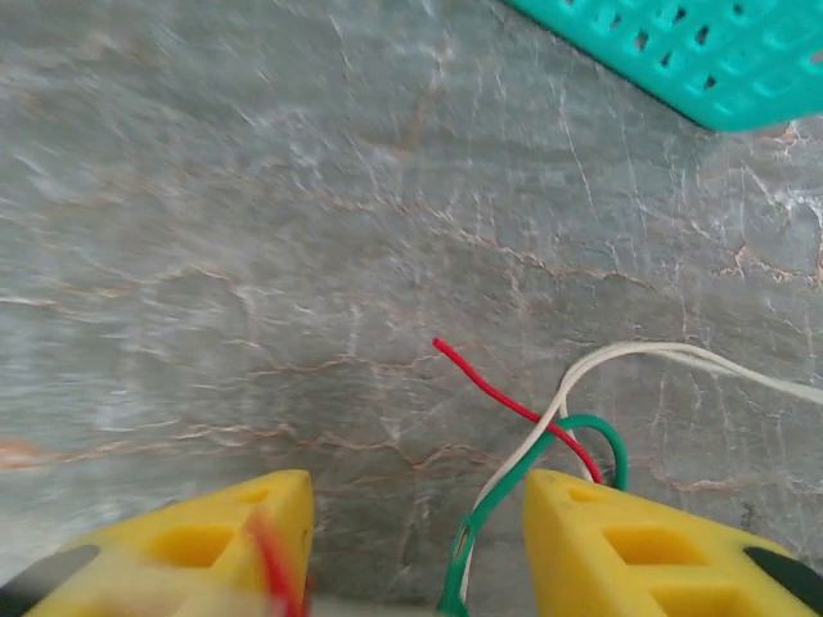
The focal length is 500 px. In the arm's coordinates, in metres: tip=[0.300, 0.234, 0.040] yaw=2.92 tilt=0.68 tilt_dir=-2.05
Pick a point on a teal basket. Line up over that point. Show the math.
Teal basket: at (736, 64)
Where the gripper would land: (396, 474)
Error right in the picture ≈ 0.080 m
Error up in the picture ≈ 0.099 m
Picture right, in the arm's axes = (cos(yaw), sin(yaw)) = (cos(2.92), sin(2.92)) = (-0.976, 0.220)
Picture up, in the arm's axes = (-sin(yaw), cos(yaw)) = (-0.220, -0.976)
Move = error right × picture right + error up × picture up = 0.080 × (-0.976, 0.220) + 0.099 × (-0.220, -0.976) = (-0.100, -0.079) m
New position = tip + move = (0.300, 0.234) + (-0.100, -0.079) = (0.200, 0.155) m
Length of the move = √((-0.100)² + (-0.079)²) = 0.127 m
Lined up before the move (within 0.02 m)? 0.127 ≥ 0.02, so no
